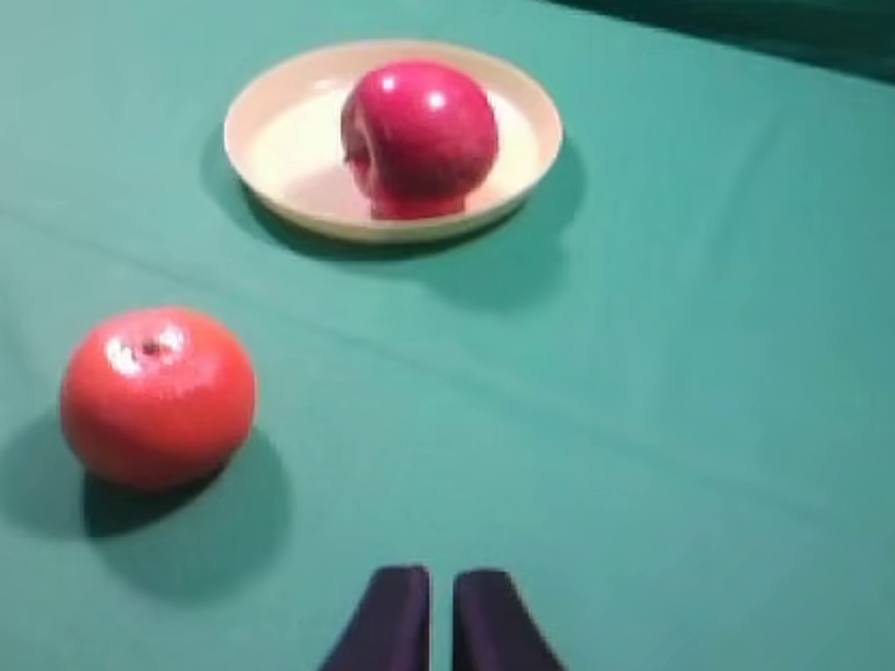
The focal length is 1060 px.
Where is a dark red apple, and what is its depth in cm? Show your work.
Pixel: (417, 132)
Edges: (420, 59), (420, 218)
Size in pixels = 218 − 59 = 159 px
Real size ≈ 7.0 cm
Distance = focal length × real size / size in pixels = 1060 × 7.0 / 159 = 46.7 cm
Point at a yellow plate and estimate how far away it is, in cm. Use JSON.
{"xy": [283, 152], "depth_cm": 52.8}
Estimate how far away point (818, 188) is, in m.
0.530
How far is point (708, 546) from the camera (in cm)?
38.8
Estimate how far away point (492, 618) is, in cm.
10.2
